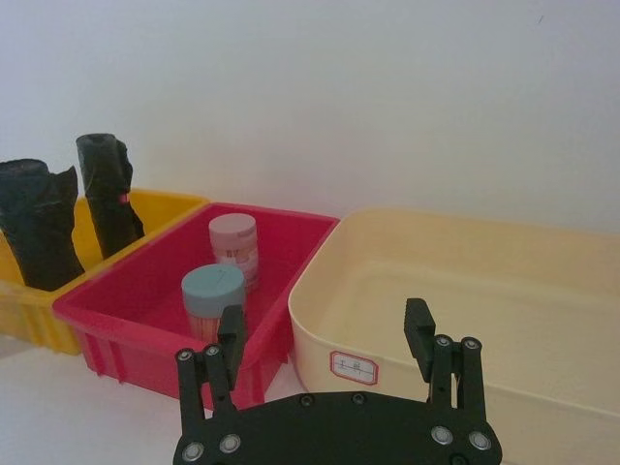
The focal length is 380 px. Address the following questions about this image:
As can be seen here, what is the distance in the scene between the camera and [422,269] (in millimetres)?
474

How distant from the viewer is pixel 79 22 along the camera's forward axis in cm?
52.6

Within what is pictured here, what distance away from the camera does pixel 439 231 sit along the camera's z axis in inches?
18.01

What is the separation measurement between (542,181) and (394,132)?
172 millimetres

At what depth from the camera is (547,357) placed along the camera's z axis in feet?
1.16

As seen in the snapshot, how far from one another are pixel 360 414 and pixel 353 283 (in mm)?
345

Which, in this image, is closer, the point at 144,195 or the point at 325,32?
the point at 325,32

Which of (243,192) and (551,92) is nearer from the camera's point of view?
(551,92)

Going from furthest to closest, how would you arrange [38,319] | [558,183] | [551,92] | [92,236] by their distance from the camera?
[92,236] → [558,183] → [551,92] → [38,319]

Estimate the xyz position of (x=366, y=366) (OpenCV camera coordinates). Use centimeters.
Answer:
(3.6, 8.7, 24.6)

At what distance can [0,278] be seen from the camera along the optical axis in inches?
16.66

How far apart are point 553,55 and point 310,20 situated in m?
0.25

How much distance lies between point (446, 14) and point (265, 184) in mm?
301

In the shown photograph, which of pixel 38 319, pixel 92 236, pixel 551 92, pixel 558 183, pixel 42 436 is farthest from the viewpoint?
pixel 92 236

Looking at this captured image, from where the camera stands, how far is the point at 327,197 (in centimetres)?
52.0

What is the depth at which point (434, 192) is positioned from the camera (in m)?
0.47

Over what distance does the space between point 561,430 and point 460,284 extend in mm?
242

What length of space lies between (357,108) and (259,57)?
0.14 meters

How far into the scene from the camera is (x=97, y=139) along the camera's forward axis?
16.56 inches

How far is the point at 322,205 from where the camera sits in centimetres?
52.9

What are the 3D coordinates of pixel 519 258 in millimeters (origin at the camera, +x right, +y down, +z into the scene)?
(239, 30, 434)

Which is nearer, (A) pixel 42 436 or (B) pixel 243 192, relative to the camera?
(A) pixel 42 436

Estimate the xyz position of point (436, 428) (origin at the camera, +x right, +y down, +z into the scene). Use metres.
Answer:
(0.034, 0.054, 0.103)
